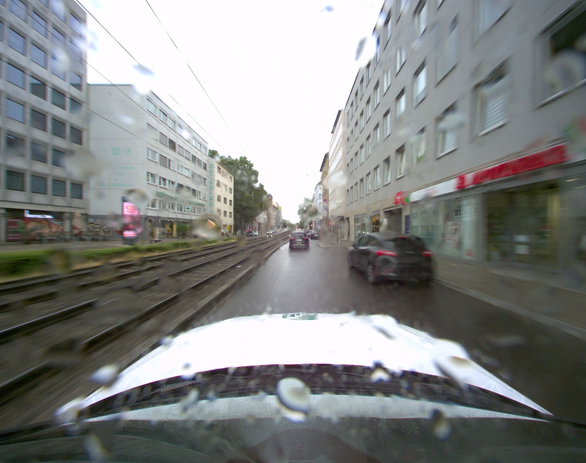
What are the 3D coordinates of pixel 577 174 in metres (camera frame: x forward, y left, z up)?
(5.03, -6.42, 1.26)

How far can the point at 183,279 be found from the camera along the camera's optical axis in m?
7.48

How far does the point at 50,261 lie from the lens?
756cm

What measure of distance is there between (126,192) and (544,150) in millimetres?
36180

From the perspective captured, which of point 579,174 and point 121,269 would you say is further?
point 121,269

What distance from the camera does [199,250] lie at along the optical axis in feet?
52.7

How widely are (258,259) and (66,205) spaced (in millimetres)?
29041

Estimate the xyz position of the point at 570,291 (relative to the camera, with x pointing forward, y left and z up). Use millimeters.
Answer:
(4803, -5998, -1328)

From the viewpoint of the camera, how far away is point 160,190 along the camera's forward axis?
3146 centimetres

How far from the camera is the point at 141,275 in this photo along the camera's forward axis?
789cm

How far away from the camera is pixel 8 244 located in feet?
67.7

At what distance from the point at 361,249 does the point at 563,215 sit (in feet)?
15.6

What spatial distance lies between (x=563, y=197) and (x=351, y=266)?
581 cm

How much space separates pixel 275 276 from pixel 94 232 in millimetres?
32512

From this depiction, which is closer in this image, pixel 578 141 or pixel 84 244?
pixel 578 141

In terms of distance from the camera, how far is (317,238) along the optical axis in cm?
3739

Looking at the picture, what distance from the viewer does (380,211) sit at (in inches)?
664

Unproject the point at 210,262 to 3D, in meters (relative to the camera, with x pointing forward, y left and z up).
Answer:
(10.50, 4.15, -1.53)

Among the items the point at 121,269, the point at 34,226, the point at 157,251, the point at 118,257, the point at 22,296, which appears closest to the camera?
the point at 22,296

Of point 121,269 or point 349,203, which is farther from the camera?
point 349,203

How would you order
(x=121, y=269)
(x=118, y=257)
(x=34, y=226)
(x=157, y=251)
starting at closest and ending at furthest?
(x=121, y=269) → (x=118, y=257) → (x=157, y=251) → (x=34, y=226)

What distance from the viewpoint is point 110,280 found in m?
6.72

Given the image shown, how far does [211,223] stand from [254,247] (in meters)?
30.8
